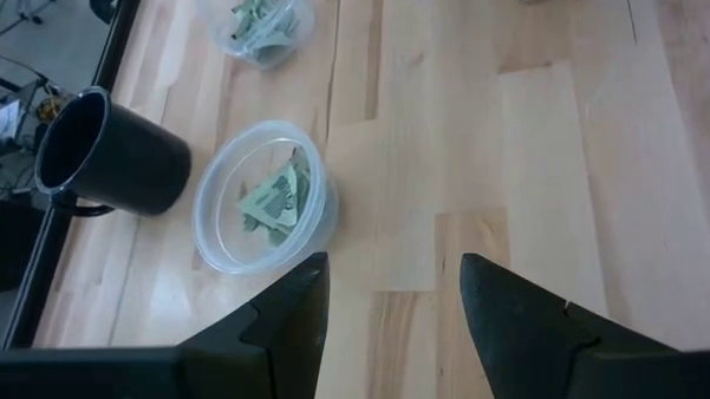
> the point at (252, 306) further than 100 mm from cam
nope
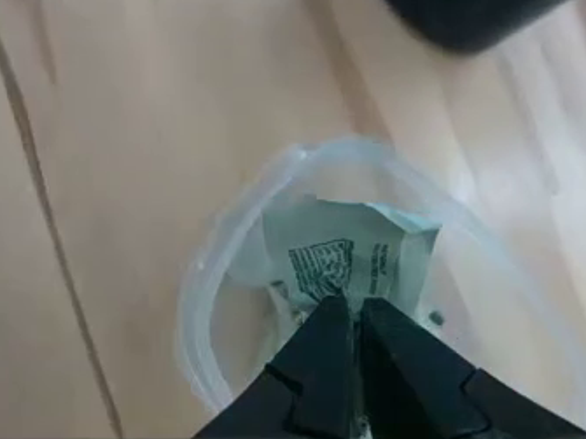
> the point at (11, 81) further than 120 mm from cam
yep
